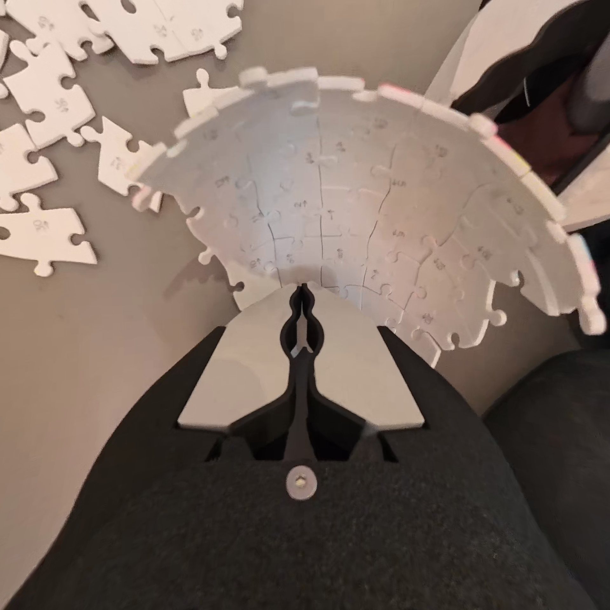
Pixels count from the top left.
Operator: Which has the larger depth value, the point at [385, 165] or the point at [229, 242]?
[A] the point at [229, 242] [B] the point at [385, 165]
Robot: A
Operator: what is distance of the point at [145, 502] to the camera
[A] 1.8 inches [B] 2.6 inches
Robot: A
Operator: Distance, the point at [145, 502] to the point at [566, 301]?
[A] 4.1 inches [B] 13.2 inches [C] 7.4 inches [D] 23.7 inches
Robot: A
Operator: What's the spatial distance between the point at [70, 246] and the point at [229, 242]?
[A] 5.9 inches [B] 3.0 inches
Robot: B
Operator: Is the point at [566, 301] nearer the camera than the point at [156, 343], or is it the reverse?
[A] the point at [156, 343] [B] the point at [566, 301]
Robot: B
Operator: Does the gap between the lens and the point at [121, 180] exceed 3.5 inches?
[A] No [B] Yes
Robot: B
Operator: Any idea how far the point at [156, 343] is from the point at [385, 165]?
[A] 5.1 inches [B] 3.6 inches [C] 1.7 inches [D] 2.5 inches
Robot: A
